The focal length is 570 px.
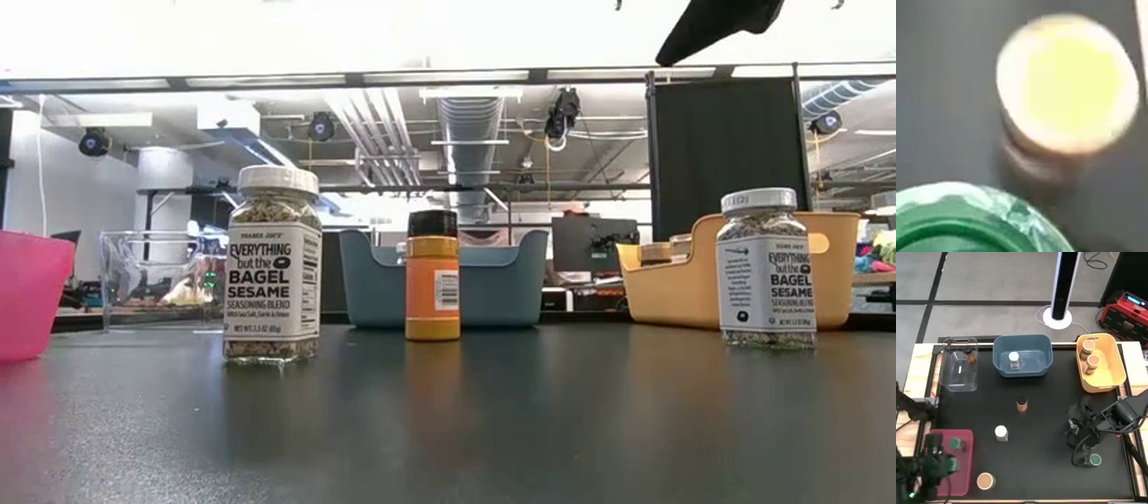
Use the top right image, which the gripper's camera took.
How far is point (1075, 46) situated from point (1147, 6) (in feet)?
0.509

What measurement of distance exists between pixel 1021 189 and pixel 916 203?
27.5 centimetres

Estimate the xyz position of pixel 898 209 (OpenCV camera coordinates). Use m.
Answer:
(-0.020, 0.014, 0.090)

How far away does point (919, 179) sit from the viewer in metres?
0.360

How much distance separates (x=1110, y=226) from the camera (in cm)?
36.3

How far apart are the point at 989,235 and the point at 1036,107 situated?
0.174 metres

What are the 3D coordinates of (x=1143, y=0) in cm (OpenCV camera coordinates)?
(7.7, -8.3, 40.7)

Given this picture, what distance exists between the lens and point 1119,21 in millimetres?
401

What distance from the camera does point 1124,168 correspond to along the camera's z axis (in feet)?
1.224

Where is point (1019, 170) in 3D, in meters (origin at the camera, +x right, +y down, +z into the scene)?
(-0.003, 0.026, 0.330)

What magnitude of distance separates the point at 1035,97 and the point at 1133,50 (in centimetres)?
15.4

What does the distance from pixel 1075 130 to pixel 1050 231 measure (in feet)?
0.547

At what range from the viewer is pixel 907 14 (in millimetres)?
392

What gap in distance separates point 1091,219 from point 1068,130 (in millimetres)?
121

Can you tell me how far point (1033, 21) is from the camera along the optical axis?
0.397 meters

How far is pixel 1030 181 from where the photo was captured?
0.345 meters

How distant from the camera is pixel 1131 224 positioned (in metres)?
0.364

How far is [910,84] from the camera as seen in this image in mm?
378
